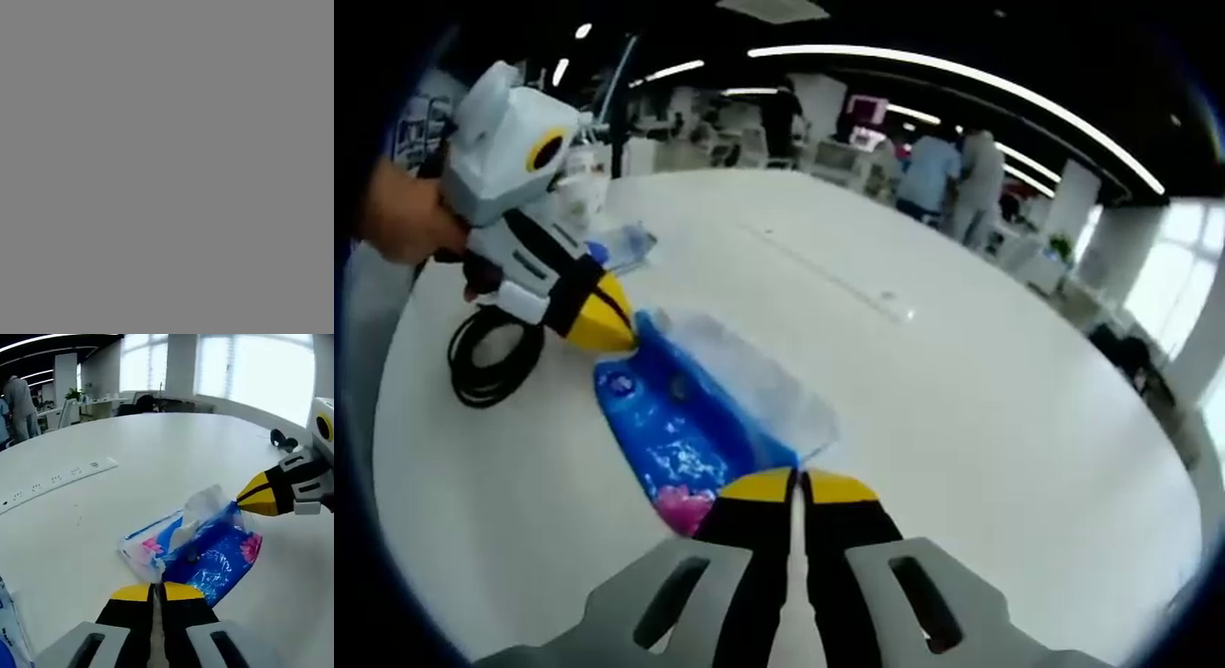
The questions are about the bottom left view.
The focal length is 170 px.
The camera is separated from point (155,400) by 2113 mm.
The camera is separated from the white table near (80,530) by 178 mm.
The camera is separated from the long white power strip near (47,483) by 253 mm.
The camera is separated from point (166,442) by 452 mm.
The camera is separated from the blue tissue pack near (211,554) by 156 mm.
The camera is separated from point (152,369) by 2580 mm.
